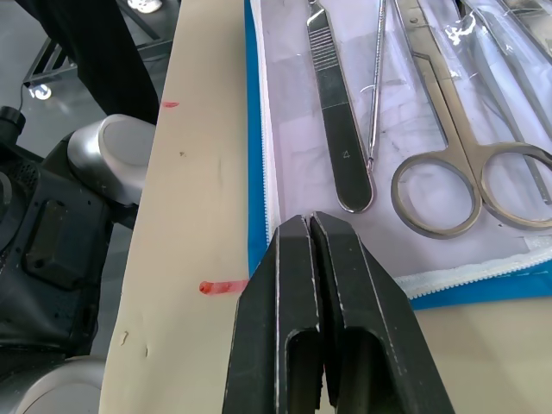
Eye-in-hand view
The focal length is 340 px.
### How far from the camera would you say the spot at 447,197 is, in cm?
9.9 cm

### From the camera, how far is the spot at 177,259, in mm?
110 mm

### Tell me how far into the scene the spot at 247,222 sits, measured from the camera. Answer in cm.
11.1 cm

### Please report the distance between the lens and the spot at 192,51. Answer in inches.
6.8 in

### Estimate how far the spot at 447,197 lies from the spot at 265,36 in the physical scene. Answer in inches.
4.4 in

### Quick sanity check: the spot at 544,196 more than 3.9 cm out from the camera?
Yes

